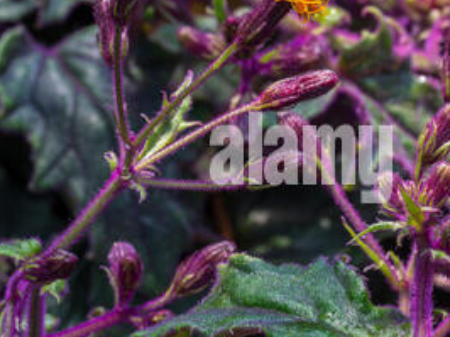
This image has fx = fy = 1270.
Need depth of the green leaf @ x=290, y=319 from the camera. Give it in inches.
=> Approx. 9.3 inches.
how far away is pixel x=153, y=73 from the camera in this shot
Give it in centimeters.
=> Approx. 32.2 centimeters.
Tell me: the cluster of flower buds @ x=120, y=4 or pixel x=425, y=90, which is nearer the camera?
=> The cluster of flower buds @ x=120, y=4.
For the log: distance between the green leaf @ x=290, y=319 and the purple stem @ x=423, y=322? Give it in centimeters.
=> Approx. 2.5 centimeters.
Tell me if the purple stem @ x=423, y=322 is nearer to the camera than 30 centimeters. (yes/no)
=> Yes.
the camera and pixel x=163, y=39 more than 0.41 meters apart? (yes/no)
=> No.
